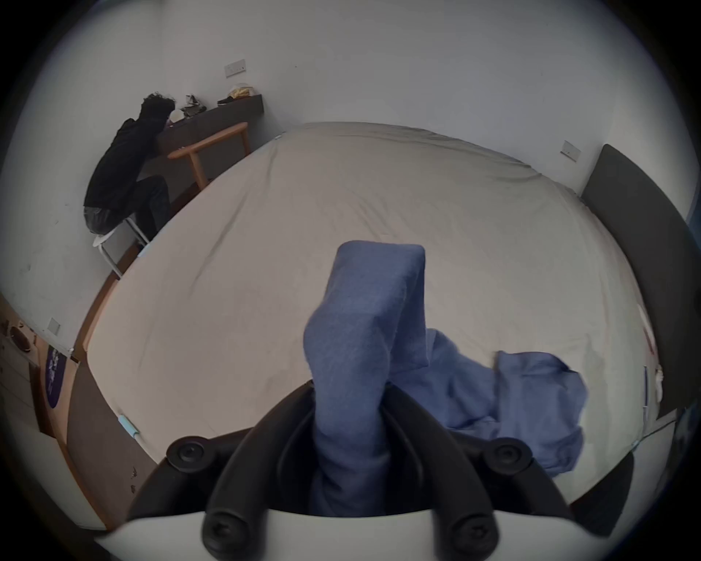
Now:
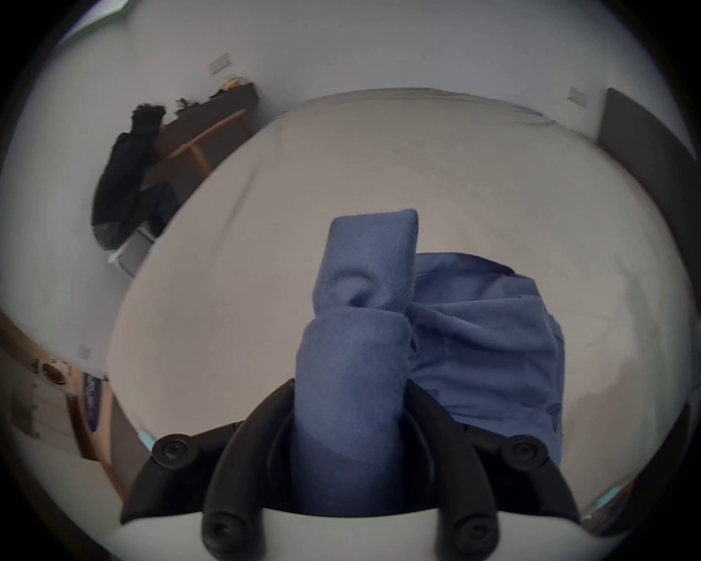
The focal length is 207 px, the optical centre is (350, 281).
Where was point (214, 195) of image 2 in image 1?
[203, 218]
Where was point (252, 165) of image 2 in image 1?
[239, 196]
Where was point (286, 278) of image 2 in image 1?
[249, 316]
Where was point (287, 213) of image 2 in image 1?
[258, 259]
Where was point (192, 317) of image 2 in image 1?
[177, 329]
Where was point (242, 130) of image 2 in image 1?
[241, 143]
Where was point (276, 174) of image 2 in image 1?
[257, 214]
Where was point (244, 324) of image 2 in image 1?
[216, 344]
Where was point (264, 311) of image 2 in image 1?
[231, 338]
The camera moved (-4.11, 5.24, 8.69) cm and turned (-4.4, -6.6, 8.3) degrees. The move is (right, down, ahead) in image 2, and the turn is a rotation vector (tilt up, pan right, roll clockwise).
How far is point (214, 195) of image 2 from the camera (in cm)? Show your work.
Same point in image 1: (203, 218)
Lens distortion: too large to triangulate
Depth by eye ≈ 38.7 cm
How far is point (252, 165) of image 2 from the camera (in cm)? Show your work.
Same point in image 1: (239, 196)
Lens distortion: too large to triangulate
Depth by eye ≈ 42.5 cm
